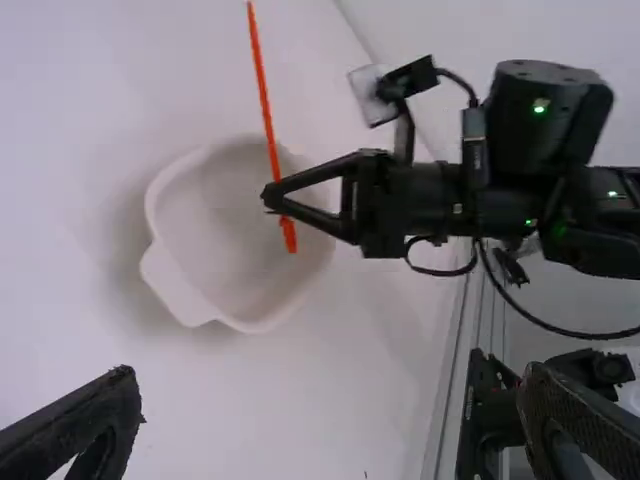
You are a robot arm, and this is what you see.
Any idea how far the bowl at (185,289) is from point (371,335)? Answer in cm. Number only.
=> 26.3
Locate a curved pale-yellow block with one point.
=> not in frame
